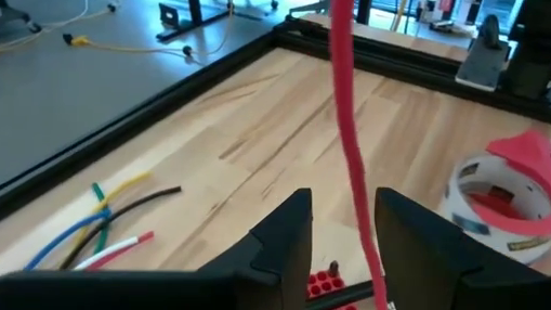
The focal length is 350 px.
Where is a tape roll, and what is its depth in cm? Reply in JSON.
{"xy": [510, 201], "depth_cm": 30.7}
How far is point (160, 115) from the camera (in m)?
0.40
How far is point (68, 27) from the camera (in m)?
2.70
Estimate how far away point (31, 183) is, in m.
0.30
